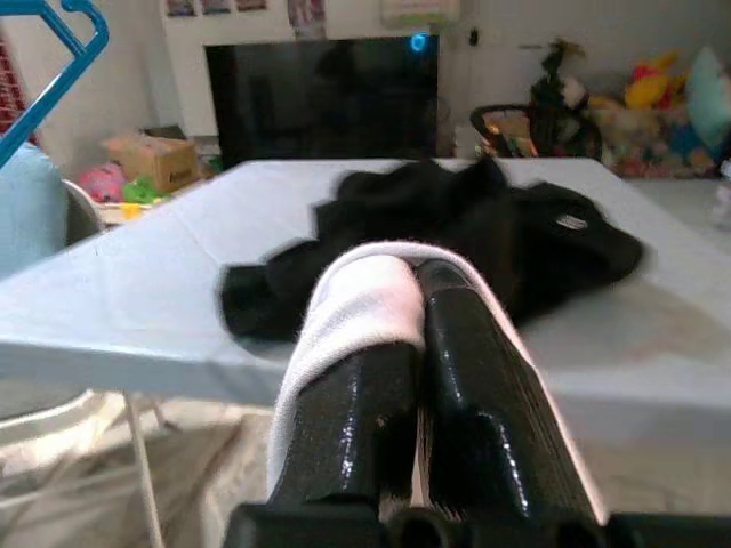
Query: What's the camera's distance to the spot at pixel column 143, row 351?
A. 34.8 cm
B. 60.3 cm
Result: A
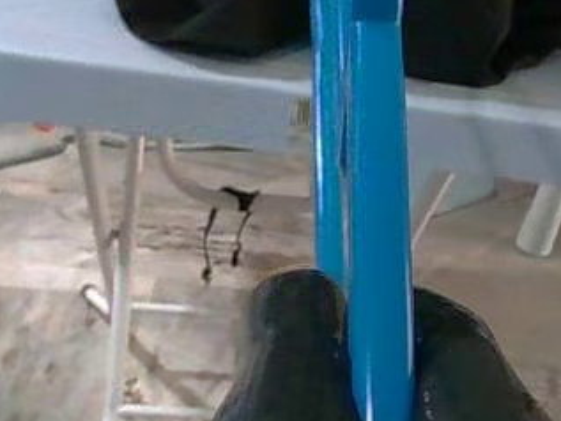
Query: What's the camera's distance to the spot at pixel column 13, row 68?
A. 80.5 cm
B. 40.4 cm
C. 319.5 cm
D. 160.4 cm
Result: B
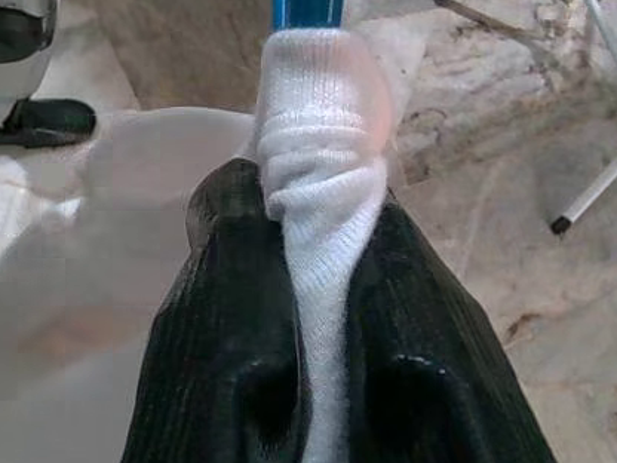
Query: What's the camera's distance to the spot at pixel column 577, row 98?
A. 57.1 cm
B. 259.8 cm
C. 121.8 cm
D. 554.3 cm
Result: C
